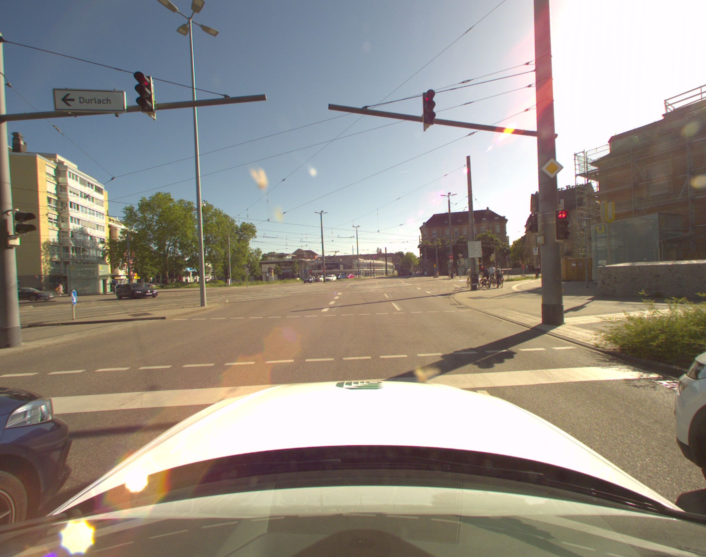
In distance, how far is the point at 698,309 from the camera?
461cm

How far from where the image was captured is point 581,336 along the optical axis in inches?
249

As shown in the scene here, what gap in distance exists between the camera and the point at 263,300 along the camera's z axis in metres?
17.7

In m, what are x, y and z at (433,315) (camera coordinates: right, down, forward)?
(2.96, 1.34, 10.27)

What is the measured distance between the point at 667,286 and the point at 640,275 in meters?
0.92

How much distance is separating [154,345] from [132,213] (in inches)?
2681

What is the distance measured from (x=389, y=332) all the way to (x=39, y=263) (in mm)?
65160

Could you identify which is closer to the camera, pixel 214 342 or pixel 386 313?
pixel 214 342

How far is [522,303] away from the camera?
12.3 metres

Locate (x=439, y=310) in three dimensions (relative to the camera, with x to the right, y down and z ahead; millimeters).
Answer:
(3576, 1300, 11582)

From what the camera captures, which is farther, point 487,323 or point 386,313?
point 386,313

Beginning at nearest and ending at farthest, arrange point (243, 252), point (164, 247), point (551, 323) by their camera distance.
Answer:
point (551, 323), point (164, 247), point (243, 252)

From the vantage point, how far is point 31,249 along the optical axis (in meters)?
46.1

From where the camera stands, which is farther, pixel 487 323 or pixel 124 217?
pixel 124 217

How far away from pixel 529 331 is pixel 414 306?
6.15m

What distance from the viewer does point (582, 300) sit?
1156 cm

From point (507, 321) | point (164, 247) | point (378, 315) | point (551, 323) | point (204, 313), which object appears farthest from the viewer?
point (164, 247)

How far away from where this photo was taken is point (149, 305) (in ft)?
57.5

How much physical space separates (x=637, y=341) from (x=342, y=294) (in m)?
16.9

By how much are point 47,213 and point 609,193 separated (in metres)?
78.5

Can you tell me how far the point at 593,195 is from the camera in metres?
26.4

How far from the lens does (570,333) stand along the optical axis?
6667 mm

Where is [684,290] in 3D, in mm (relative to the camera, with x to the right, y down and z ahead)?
(12511, 461, 10541)
